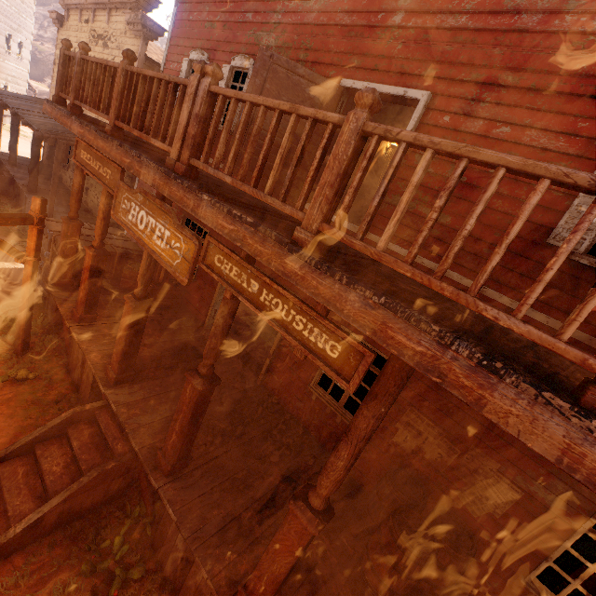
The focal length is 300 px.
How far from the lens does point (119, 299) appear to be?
7695mm

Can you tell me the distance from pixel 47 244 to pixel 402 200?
32.5 ft

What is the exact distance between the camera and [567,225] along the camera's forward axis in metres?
3.67

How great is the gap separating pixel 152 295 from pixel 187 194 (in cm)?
558

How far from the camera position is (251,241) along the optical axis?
2.43 m

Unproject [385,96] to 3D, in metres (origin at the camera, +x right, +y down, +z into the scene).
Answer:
(1.48, -3.42, 5.06)

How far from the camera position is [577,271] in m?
3.65

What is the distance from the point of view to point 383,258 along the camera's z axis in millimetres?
1917

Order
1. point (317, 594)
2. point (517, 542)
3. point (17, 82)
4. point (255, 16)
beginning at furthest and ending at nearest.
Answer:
point (17, 82) > point (255, 16) > point (517, 542) > point (317, 594)

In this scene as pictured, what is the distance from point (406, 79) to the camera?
4855 millimetres

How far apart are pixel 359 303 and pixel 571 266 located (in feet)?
11.6

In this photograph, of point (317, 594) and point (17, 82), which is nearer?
point (317, 594)

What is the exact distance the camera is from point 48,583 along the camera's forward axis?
357 centimetres

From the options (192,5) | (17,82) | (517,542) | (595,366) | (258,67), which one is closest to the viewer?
(595,366)

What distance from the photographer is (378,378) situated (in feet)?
7.87

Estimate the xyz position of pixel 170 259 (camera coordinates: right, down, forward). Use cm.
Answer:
(-136, -41, 319)

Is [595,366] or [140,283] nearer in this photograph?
[595,366]

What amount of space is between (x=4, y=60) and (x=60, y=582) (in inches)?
1500

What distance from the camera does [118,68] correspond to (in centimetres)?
421

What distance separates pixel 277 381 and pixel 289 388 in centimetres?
35

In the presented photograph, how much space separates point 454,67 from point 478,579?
297 inches

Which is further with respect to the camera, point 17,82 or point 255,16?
point 17,82

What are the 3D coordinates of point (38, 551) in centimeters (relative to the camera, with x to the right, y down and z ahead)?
(-328, 321, 377)
